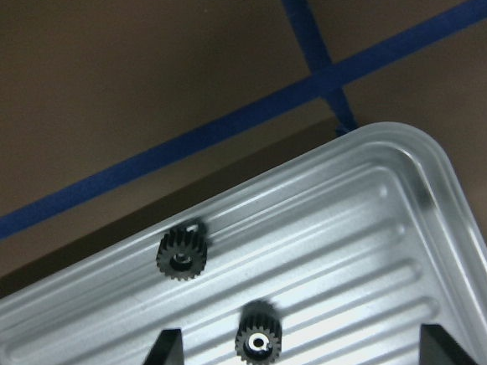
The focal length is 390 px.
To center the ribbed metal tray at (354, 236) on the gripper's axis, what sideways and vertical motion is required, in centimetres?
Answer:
right: 2.8 centimeters; up: 3.6 centimeters
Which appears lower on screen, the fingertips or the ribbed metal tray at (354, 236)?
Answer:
the fingertips
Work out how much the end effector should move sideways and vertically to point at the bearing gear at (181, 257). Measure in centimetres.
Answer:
left: 5.2 centimeters; up: 2.7 centimeters
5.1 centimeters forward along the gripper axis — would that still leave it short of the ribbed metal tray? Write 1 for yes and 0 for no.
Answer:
0
